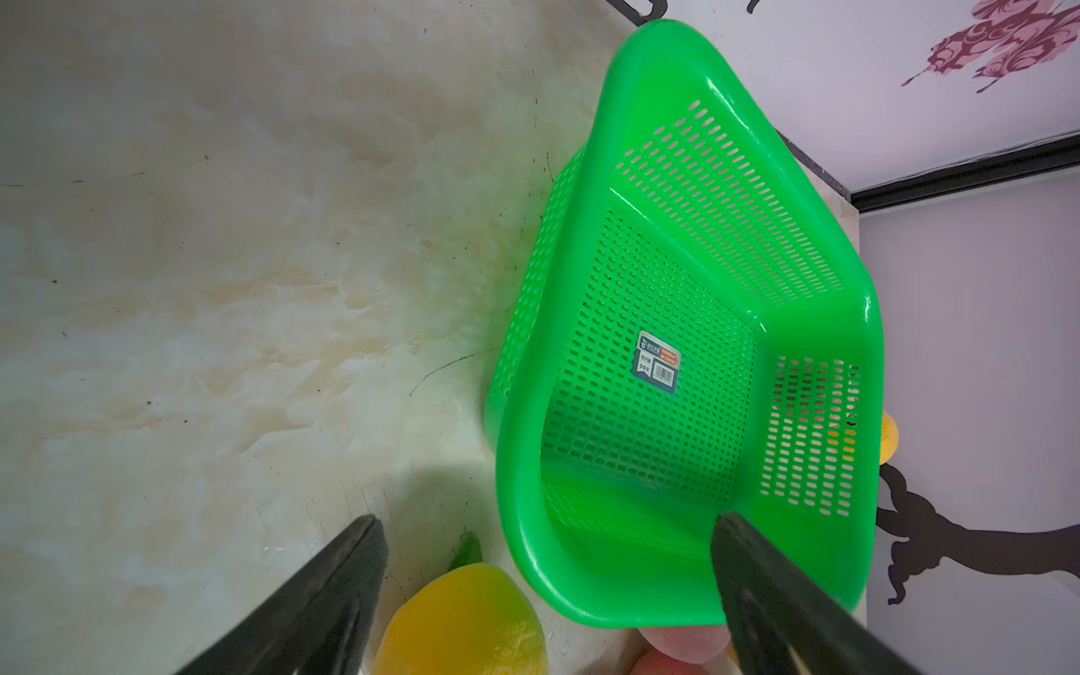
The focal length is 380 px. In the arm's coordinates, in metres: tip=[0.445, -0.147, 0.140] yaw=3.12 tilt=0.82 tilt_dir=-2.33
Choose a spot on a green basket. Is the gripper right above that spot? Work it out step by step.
Green basket: pixel (619, 117)
Going straight down, the gripper lands at: (403, 451)
Error right in the picture ≈ 0.054 m
Error up in the picture ≈ 0.136 m
Picture right, in the arm's axes = (cos(yaw), sin(yaw)) = (cos(3.12), sin(3.12)) = (-1.000, 0.022)
Picture up, in the arm's axes = (-sin(yaw), cos(yaw)) = (-0.022, -1.000)
Move = error right * picture right + error up * picture up = 0.054 * (-1.000, 0.022) + 0.136 * (-0.022, -1.000) = (-0.057, -0.135) m
Goal = tip + move = (0.445, -0.147) + (-0.057, -0.135) = (0.388, -0.282) m
Length of the move = sqrt((-0.057)^2 + (-0.135)^2) = 0.147 m
Lined up (within 0.02 m)? 0.147 >= 0.02, so no
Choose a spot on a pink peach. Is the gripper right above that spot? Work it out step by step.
Pink peach: pixel (684, 643)
Going straight down, the gripper lands at: (403, 451)
Error right in the picture ≈ 0.162 m
Error up in the picture ≈ -0.122 m
Picture right, in the arm's axes = (cos(yaw), sin(yaw)) = (cos(3.12), sin(3.12)) = (-1.000, 0.022)
Picture up, in the arm's axes = (-sin(yaw), cos(yaw)) = (-0.022, -1.000)
Move = error right * picture right + error up * picture up = 0.162 * (-1.000, 0.022) + (-0.122) * (-0.022, -1.000) = (-0.159, 0.126) m
Goal = tip + move = (0.445, -0.147) + (-0.159, 0.126) = (0.286, -0.021) m
Length of the move = sqrt((-0.159)^2 + 0.126^2) = 0.203 m
Lined up (within 0.02 m)? 0.203 >= 0.02, so no
